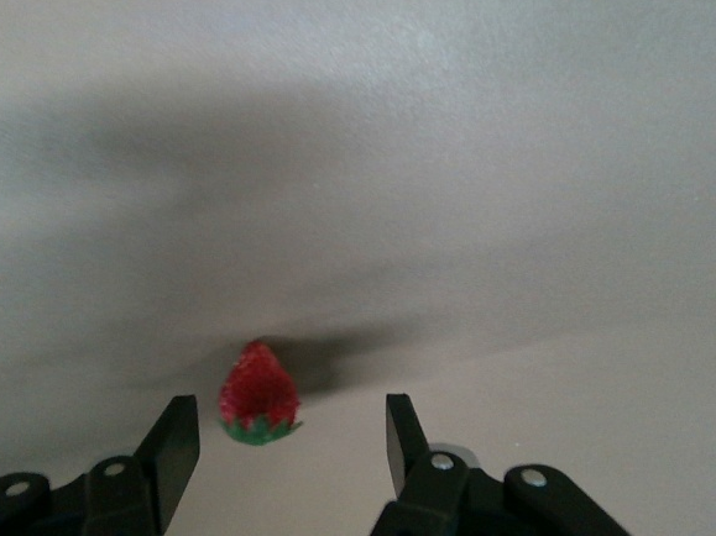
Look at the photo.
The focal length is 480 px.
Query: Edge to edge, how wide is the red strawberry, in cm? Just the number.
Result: 3.0
